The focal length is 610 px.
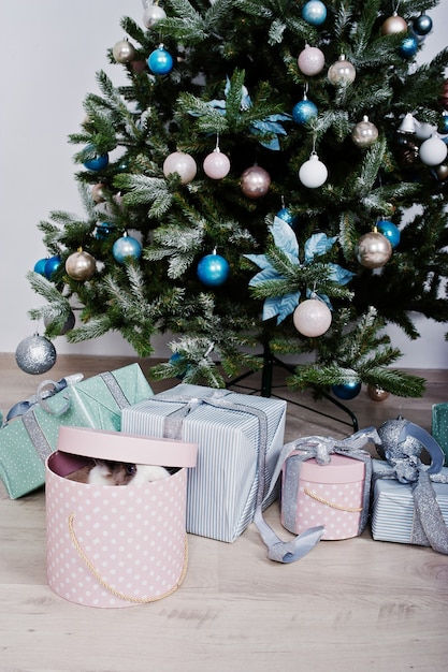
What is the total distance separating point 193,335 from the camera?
4.66ft

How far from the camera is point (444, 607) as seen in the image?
0.91 metres

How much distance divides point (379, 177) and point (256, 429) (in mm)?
733

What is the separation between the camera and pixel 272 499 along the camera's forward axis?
1.23m

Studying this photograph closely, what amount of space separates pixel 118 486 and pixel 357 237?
0.80m

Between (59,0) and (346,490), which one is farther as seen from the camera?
(59,0)

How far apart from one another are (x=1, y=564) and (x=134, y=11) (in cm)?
173

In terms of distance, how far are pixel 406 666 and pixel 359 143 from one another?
100 cm

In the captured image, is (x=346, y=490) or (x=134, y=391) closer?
(x=346, y=490)

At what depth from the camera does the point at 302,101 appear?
1325 mm

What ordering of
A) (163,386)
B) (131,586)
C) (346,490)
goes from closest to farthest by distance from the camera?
(131,586) → (346,490) → (163,386)

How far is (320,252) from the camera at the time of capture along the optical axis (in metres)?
1.33

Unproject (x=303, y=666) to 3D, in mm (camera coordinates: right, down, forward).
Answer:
(102, 425, 786)

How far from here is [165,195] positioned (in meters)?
1.35

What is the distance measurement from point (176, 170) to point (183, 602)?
87 centimetres

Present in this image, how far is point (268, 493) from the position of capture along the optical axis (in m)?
1.17

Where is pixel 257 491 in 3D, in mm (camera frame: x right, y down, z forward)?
(61, 285, 1124)

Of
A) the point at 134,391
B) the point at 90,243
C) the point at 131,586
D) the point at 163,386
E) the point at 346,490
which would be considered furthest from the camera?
the point at 163,386

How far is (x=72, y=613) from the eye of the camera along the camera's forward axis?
0.87 meters

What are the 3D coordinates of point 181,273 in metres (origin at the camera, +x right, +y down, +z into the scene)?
(-0.10, -0.14, 1.36)

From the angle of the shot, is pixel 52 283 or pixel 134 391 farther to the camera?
pixel 52 283

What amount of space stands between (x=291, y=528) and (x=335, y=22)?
109 cm

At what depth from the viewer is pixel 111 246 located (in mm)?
1484
